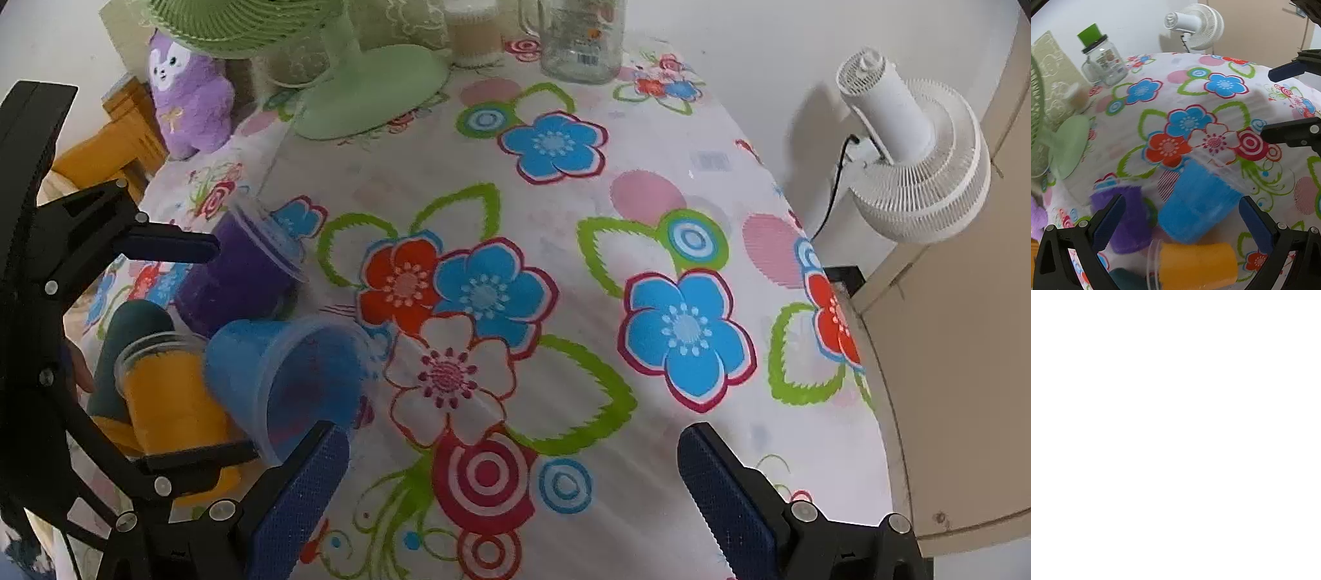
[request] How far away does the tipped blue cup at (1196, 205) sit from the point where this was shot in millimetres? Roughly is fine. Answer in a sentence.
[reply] The image puts the tipped blue cup at (1196, 205) at a depth of 109 millimeters.
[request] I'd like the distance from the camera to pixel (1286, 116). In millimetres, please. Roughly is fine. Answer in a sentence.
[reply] The distance between the lens and pixel (1286, 116) is 180 millimeters.
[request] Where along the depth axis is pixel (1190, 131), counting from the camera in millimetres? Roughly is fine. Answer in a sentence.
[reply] Pixel (1190, 131) is at a depth of 205 millimeters.
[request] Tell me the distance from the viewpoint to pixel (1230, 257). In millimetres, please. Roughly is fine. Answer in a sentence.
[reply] Judging by eye, pixel (1230, 257) is 87 millimeters from the camera.
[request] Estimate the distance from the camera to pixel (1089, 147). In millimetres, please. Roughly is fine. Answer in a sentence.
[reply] The camera is separated from pixel (1089, 147) by 246 millimeters.
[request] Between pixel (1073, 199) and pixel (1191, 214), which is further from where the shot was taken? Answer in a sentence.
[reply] In this photo, of pixel (1191, 214) and pixel (1073, 199), the more distant one is pixel (1073, 199).
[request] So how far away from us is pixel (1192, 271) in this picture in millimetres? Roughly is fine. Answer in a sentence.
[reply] Looking through the camera, pixel (1192, 271) is about 77 millimeters away.
